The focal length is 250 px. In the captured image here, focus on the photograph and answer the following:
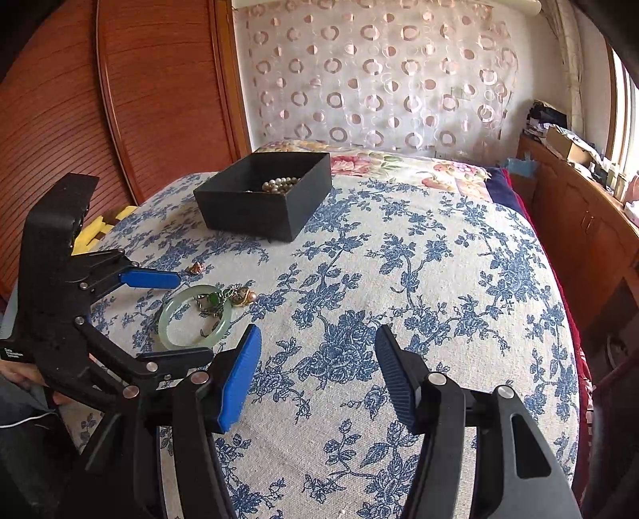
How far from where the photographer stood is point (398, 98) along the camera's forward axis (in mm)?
1549

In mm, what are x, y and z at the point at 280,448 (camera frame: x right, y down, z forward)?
(-22, 107, 117)

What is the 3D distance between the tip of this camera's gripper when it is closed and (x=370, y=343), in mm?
53

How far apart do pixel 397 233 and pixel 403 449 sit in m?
0.207

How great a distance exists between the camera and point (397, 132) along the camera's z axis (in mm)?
1759

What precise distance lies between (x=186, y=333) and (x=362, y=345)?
0.143 meters

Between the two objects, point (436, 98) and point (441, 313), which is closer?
point (441, 313)

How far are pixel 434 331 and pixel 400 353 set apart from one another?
0.312 ft

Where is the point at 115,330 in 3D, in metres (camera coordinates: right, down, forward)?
(-0.208, 0.063, 0.183)

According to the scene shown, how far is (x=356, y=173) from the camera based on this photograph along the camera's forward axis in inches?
42.84

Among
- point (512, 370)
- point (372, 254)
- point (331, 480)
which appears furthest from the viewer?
point (372, 254)

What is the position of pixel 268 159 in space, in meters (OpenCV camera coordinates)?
(-0.074, -0.161, 0.332)

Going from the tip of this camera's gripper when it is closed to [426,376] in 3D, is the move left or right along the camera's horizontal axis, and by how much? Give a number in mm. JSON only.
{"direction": "right", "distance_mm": 36}

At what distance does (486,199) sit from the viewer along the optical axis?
87.3 centimetres

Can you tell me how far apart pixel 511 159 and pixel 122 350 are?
6.360 feet

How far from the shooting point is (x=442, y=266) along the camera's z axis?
0.213 metres

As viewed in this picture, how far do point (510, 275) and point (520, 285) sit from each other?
0.054 feet

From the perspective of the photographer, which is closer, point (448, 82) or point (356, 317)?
point (356, 317)

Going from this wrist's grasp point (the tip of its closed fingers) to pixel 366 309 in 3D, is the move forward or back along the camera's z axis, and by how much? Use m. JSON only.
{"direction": "forward", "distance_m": 0.057}

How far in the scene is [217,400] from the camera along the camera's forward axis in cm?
6.6

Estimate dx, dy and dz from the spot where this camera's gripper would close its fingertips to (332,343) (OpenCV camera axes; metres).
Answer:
(0.009, 0.016, 0.040)

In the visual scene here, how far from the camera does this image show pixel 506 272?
198 mm

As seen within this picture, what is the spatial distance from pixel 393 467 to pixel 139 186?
113.3 cm

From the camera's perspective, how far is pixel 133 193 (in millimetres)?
764

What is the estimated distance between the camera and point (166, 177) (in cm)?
91.1

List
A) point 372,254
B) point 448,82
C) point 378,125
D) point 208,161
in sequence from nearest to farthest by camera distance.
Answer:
point 372,254 < point 208,161 < point 448,82 < point 378,125
